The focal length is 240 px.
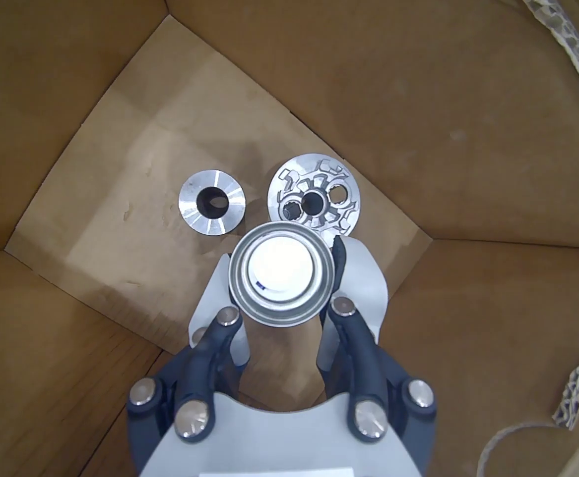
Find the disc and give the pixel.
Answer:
(290,185)

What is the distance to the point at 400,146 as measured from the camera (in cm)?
14.7

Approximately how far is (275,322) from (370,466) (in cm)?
5.4

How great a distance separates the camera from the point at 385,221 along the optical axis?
216 millimetres

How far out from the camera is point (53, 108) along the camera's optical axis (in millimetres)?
143

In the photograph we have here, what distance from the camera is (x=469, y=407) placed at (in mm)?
117

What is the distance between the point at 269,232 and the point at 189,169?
120mm

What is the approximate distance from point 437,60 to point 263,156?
133 mm

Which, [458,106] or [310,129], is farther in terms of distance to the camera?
[310,129]

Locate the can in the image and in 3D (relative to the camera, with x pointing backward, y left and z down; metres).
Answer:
(280,272), at (-0.100, 0.004, 0.015)

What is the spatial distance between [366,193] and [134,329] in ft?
0.729

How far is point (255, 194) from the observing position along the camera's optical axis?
19.7 centimetres

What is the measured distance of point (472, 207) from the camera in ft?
0.497

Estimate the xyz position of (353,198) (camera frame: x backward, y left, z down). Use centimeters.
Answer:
(-17.9, -4.7, -2.8)

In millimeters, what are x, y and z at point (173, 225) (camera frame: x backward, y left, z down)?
(-188, 91, -8)

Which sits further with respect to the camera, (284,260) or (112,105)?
(112,105)

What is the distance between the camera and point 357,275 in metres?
0.098

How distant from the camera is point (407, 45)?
93mm

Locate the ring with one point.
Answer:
(190,204)
